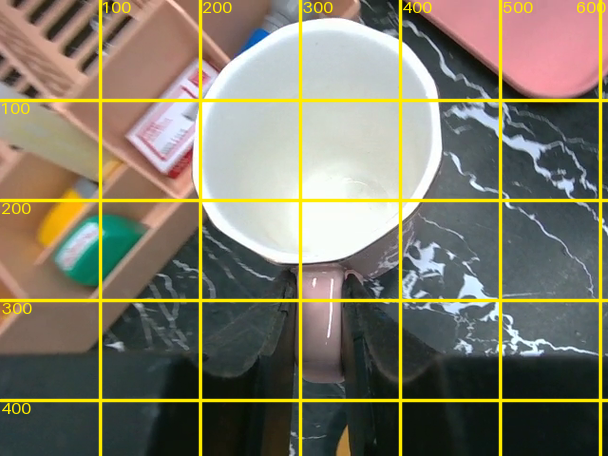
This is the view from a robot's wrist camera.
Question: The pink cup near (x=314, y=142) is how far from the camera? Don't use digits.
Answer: seventeen centimetres

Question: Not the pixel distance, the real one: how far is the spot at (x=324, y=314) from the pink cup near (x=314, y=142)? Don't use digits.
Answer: eight centimetres

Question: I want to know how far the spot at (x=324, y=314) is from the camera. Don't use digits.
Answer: thirteen centimetres

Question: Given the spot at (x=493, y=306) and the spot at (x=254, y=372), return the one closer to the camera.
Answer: the spot at (x=254, y=372)

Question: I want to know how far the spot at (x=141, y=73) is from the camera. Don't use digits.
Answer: twenty-four centimetres

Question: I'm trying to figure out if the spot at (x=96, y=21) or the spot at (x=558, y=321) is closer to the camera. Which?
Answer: the spot at (x=558, y=321)

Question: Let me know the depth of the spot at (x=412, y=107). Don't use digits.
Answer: fourteen centimetres

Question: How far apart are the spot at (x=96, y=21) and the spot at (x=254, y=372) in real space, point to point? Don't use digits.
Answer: thirty-six centimetres

